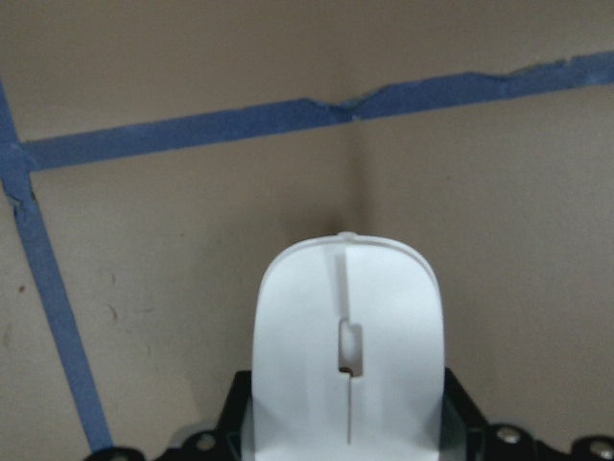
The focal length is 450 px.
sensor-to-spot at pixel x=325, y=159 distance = 15.0 cm
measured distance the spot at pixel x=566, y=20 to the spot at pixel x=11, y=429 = 25.2 cm
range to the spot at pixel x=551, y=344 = 17.0 cm
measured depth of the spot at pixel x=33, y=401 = 17.5 cm
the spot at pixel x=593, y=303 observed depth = 16.5 cm
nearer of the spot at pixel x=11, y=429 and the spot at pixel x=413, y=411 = the spot at pixel x=413, y=411
